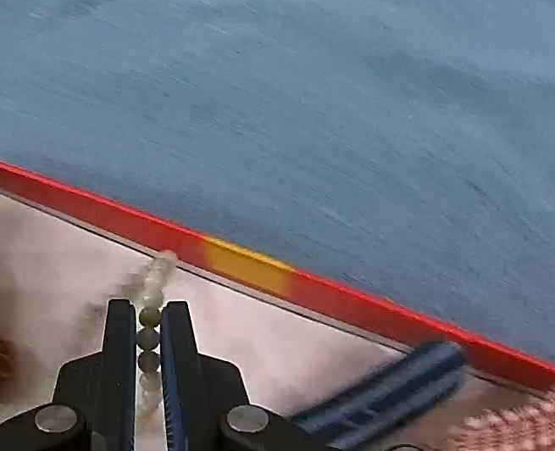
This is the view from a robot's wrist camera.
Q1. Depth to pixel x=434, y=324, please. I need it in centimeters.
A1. ~13.0 centimeters.

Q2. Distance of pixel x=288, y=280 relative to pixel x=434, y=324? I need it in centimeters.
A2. ~4.2 centimeters.

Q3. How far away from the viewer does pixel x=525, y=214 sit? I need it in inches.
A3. ~6.5 inches.

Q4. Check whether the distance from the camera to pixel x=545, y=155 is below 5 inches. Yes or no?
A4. No.

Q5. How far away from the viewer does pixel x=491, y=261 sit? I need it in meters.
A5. ~0.162 meters.

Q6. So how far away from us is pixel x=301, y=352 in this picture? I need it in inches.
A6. ~6.0 inches.

